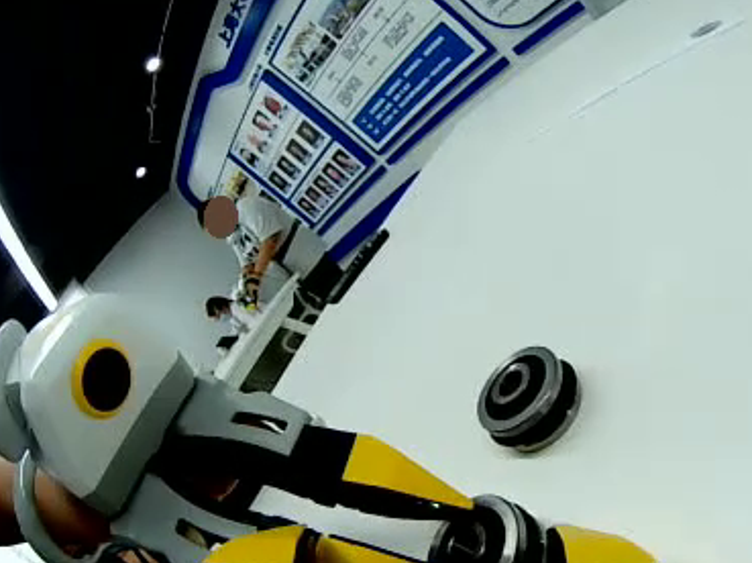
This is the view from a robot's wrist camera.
the small metal wheel @ x=528, y=404, width
Measure in cm. Leave out the unit. -> 4
Please report the distance between the lens and the small metal wheel @ x=528, y=404. Measure in cm. Leave out the unit. -> 16
